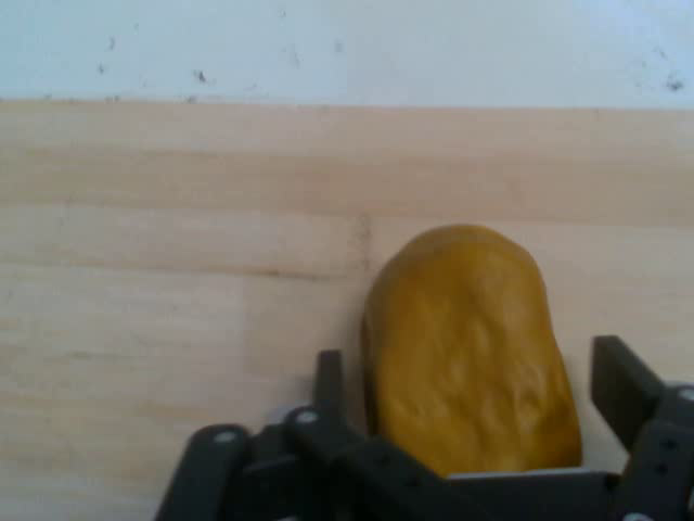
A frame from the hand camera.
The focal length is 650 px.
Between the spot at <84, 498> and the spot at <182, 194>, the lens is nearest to the spot at <84, 498>.
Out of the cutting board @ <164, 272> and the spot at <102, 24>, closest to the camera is the cutting board @ <164, 272>.
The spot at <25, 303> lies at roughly 229 millimetres from the camera.
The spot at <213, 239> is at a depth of 232 millimetres.
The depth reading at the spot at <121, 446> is 210 millimetres.
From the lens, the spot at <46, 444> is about 212 millimetres away.
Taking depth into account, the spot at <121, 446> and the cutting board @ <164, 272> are 58 millimetres apart.
